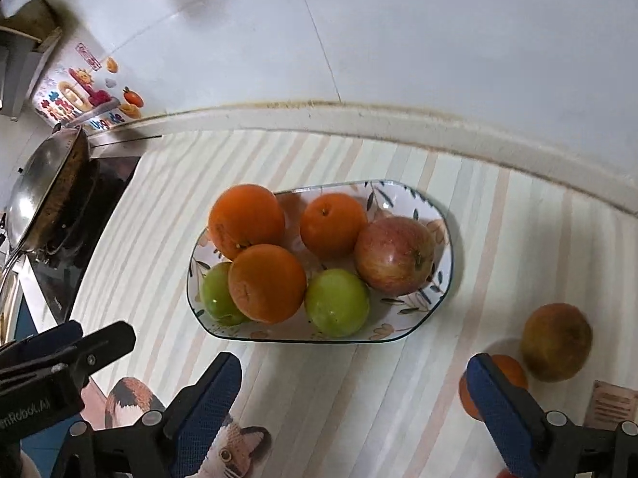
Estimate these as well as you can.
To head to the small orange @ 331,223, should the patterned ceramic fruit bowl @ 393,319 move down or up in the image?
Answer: up
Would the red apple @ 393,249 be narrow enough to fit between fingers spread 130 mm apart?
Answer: yes
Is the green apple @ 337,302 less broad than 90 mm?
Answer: yes
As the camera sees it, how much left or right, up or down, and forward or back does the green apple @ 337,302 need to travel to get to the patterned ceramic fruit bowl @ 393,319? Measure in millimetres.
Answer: 46 to the right / 18 down / 33 forward
